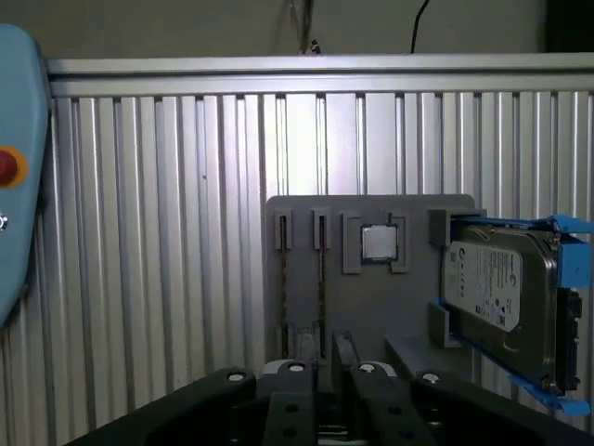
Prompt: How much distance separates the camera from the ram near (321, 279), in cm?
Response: 36 centimetres.

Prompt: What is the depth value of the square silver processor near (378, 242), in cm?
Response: 35 centimetres.

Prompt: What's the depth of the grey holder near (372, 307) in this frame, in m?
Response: 0.36 metres.

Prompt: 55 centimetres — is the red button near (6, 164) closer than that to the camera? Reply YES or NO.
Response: YES.

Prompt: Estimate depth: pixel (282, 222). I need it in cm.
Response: 34 centimetres.

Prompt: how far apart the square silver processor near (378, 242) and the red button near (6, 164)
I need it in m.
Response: 0.33 metres.

